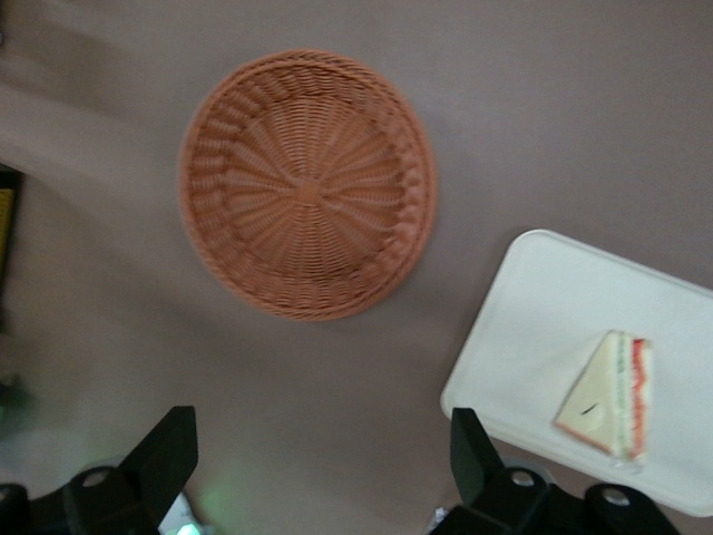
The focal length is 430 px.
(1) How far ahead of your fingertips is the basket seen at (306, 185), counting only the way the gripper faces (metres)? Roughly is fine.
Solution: 0.37 m.
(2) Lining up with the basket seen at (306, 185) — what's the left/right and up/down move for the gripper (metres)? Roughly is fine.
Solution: Left by 0.05 m and up by 0.10 m.
